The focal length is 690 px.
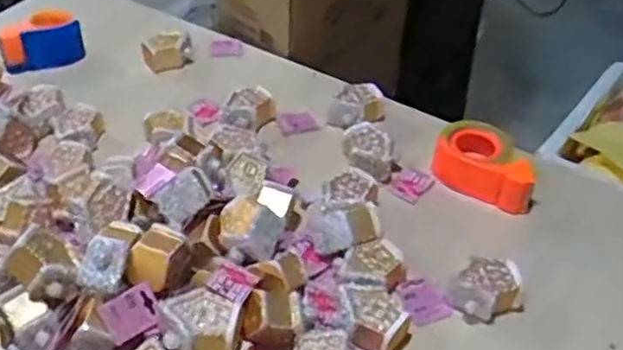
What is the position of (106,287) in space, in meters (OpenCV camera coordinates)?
(-0.218, 0.119, 0.715)

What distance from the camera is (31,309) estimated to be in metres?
0.73

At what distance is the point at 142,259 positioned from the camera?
2.401 ft

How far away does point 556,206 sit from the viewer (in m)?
0.97

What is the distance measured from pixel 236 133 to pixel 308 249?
0.22m

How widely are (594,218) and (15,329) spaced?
74.6 centimetres

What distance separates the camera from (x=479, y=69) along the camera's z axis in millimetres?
2183

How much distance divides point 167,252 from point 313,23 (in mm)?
779

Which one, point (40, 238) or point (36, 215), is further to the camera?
point (36, 215)

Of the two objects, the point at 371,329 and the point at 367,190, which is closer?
the point at 371,329

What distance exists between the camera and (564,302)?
0.84 metres

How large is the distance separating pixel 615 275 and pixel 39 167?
0.77 m

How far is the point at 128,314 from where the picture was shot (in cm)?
72.8

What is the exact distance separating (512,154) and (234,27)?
0.56 metres

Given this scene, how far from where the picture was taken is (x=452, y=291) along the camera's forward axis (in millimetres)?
824

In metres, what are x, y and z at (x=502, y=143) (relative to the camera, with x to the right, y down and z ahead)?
(0.273, -0.046, 1.021)

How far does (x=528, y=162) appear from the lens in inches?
38.71

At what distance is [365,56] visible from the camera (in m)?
1.48

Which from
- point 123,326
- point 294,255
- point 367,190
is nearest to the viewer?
point 123,326

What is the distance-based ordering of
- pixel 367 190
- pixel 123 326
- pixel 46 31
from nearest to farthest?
pixel 123 326 → pixel 367 190 → pixel 46 31

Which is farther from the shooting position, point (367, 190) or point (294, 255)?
point (367, 190)

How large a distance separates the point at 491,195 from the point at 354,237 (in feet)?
0.77

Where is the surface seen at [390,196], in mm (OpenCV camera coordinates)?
(106, 29, 956)
